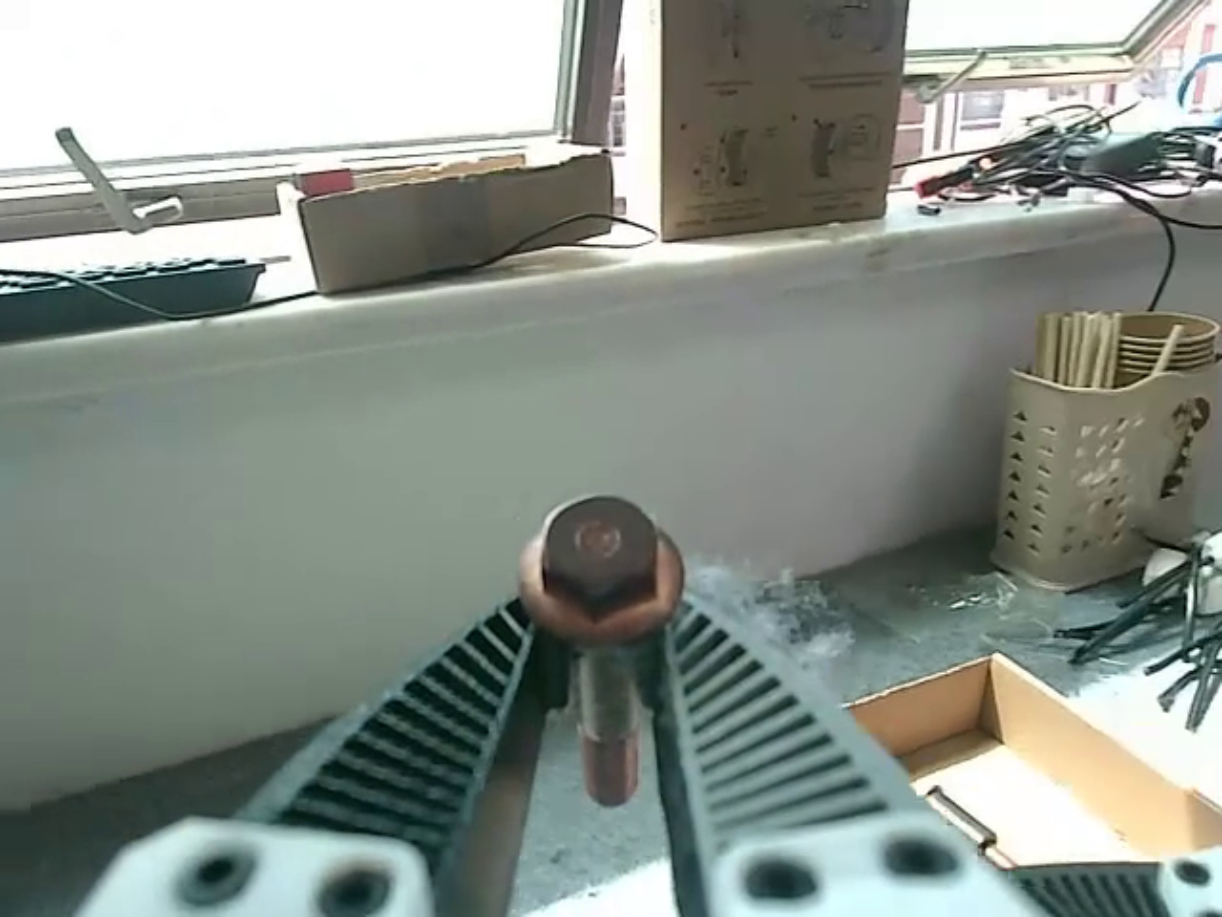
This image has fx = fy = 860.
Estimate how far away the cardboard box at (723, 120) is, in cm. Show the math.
Physical size ≈ 18.1 cm
Endpoints: (627, 120), (896, 120)
Size in the image = 896 - 627 = 269 px
Distance = focal length × physical size / size in the image = 860 × 18.1 / 269 = 57.9 cm
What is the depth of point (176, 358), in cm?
44.2
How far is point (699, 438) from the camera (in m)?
0.609
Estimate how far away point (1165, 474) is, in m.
0.620
